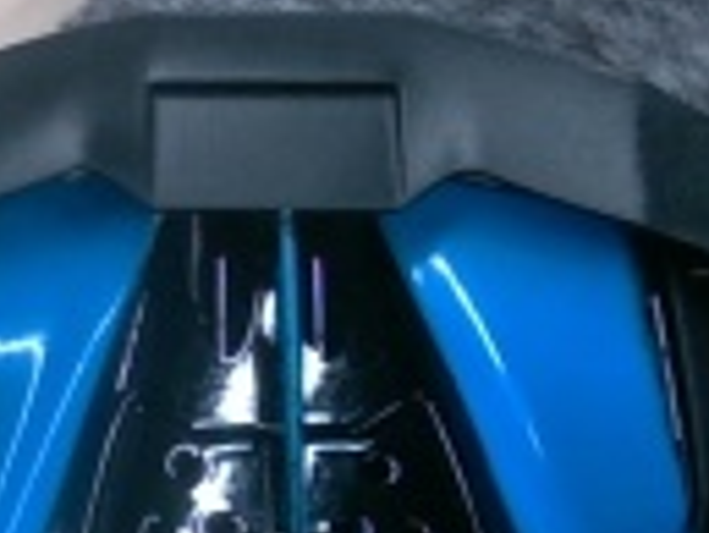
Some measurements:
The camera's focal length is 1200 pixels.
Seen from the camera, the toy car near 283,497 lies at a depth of 2.9 inches.
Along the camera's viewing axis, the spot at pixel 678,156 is 3.0 inches out.
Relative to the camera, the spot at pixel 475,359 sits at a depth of 2.9 inches.
